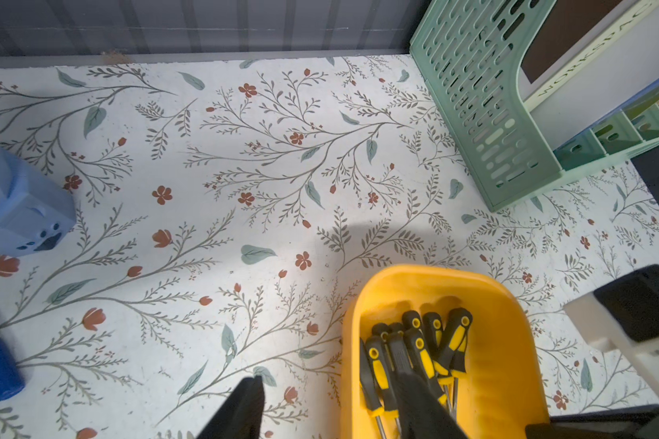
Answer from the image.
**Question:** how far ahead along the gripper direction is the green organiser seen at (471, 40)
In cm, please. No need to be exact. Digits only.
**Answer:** 30

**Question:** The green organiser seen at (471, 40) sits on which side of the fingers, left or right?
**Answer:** right

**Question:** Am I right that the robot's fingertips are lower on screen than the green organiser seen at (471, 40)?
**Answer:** yes

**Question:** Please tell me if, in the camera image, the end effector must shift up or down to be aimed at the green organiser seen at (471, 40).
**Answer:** up

